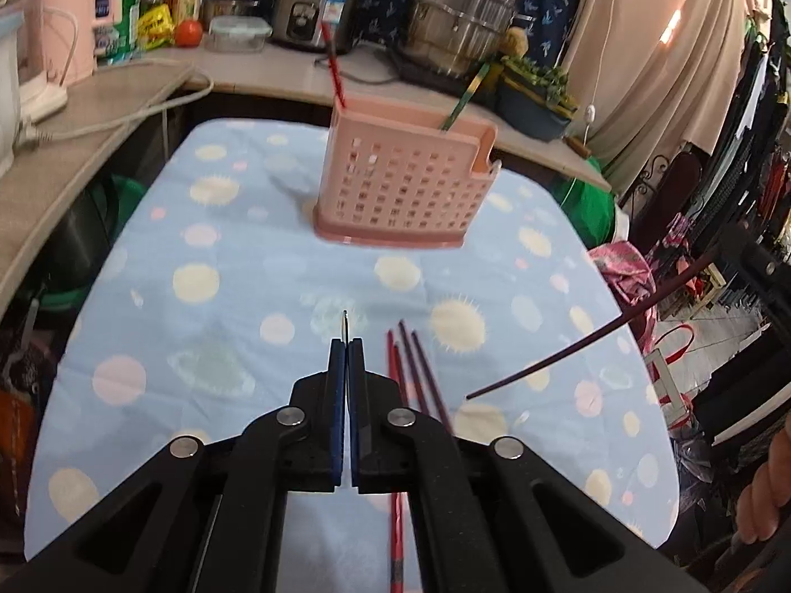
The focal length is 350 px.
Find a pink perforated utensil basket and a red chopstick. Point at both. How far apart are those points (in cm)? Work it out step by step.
Pink perforated utensil basket: pixel (400, 181), depth ≈ 32.7 cm
Red chopstick: pixel (325, 29), depth ≈ 26.7 cm
Offset across the image ≈ 15.4 cm
Depth offset = 32.7 - 26.7 = 6.0 cm
Straight-line distance = sqrt(offset across the image^2 + depth offset^2) = sqrt(15.4^2 + 6.0^2) = 16.5 cm
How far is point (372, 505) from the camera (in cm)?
20.0
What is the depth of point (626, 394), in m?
0.298
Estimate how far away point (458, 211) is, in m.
0.371
